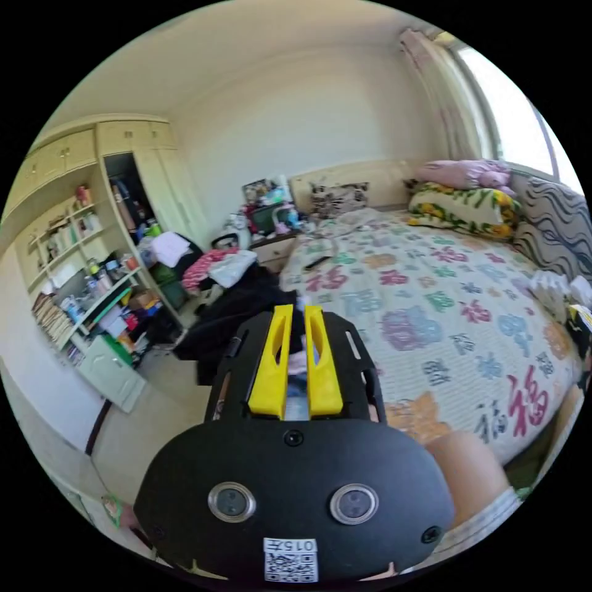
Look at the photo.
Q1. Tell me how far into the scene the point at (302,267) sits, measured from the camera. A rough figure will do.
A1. 1.2 m

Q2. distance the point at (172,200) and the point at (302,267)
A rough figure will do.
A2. 2.6 m

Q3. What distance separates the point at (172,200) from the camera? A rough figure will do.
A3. 2.1 m

